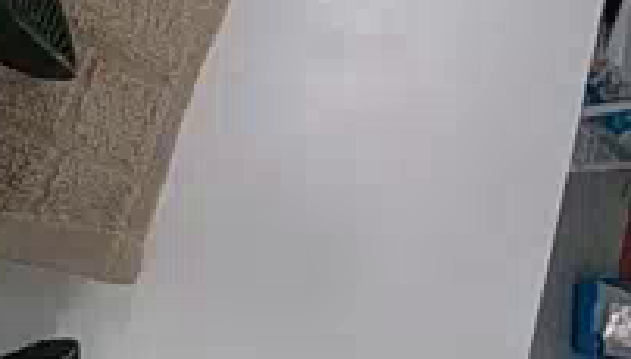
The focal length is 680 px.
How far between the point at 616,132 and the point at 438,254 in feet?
4.474

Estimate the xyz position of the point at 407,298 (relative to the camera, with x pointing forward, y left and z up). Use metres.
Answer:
(0.275, -0.038, -0.049)

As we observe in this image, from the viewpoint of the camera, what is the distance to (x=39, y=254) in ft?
0.612

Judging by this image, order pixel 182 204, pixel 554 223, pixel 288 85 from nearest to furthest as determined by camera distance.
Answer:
pixel 182 204 < pixel 288 85 < pixel 554 223

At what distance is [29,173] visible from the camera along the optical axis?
0.186 m

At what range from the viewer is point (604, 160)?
1652 millimetres

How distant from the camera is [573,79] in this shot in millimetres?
366

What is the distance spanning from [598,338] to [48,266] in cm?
182.1

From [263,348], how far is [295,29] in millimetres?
115

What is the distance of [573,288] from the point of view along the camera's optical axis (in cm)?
181.9

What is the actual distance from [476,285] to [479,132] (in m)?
0.070

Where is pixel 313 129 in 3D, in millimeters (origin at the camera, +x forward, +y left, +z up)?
(252, 1, 18)

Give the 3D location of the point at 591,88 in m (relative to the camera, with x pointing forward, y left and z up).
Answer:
(1.517, -0.621, 0.203)

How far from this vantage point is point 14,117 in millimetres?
185

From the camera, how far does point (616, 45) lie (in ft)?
5.805

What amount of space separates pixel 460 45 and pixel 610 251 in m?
1.858

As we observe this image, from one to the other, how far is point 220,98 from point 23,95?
0.064m

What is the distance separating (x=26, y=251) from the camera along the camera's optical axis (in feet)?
0.606

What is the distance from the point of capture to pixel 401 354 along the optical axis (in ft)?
0.886

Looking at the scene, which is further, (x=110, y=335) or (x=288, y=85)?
(x=288, y=85)

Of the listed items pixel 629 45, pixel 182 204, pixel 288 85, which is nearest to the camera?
pixel 182 204

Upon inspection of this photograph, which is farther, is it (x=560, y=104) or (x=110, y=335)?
(x=560, y=104)

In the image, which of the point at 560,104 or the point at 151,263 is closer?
the point at 151,263
